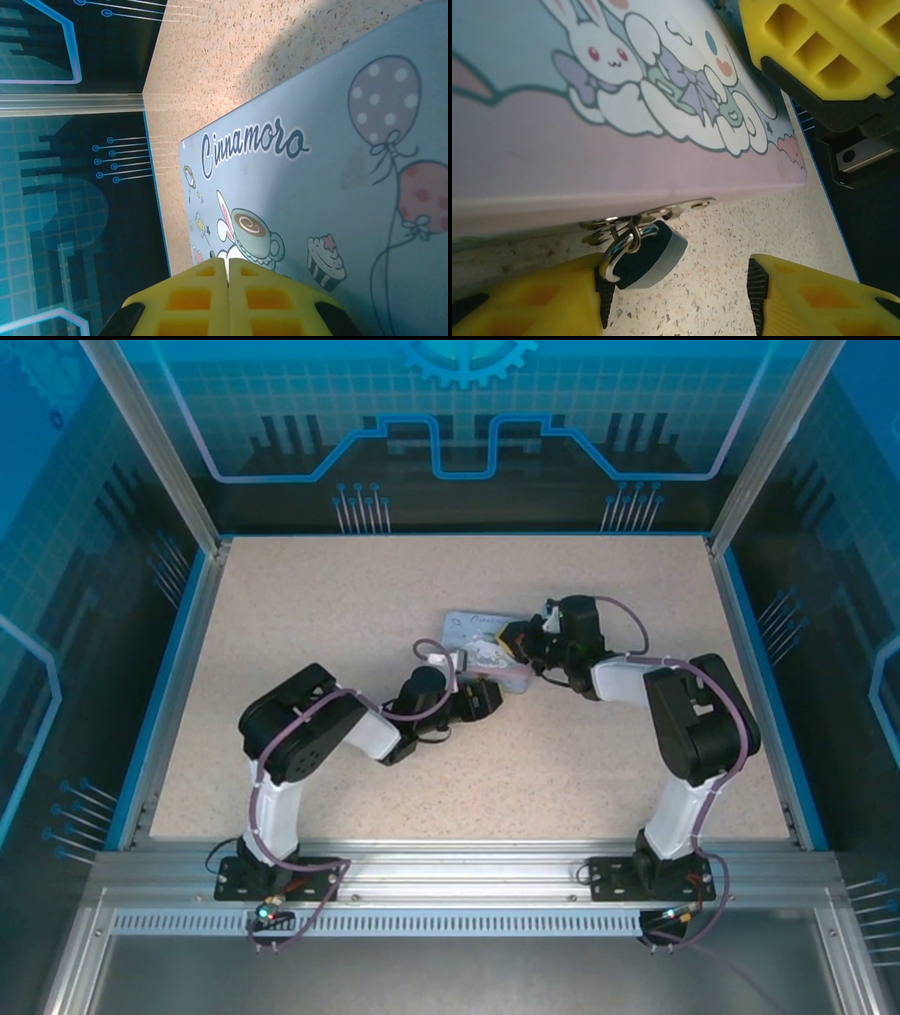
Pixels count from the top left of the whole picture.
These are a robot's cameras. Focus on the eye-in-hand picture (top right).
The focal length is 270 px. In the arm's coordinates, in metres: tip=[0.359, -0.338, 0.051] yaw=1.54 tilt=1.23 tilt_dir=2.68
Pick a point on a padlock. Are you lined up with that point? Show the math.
Padlock: pixel (655, 253)
Spot straight below the gripper: (671, 269)
Offset right in the picture ≈ -0.010 m
Offset up in the picture ≈ 0.003 m
Picture right, in the arm's axes = (cos(yaw), sin(yaw)) = (cos(1.54), sin(1.54)) = (0.031, 1.000)
Picture up, in the arm's axes = (-sin(yaw), cos(yaw)) = (-1.000, 0.031)
Move = offset right × picture right + offset up × picture up = -0.010 × (0.031, 1.000) + 0.003 × (-1.000, 0.031) = (-0.003, -0.010) m
Goal = tip + move = (0.359, -0.338) + (-0.003, -0.010) = (0.356, -0.348) m
Distance to move = √((-0.003)² + (-0.010)²) = 0.010 m
Lined up (within 0.02 m)? 0.010 < 0.02, so yes
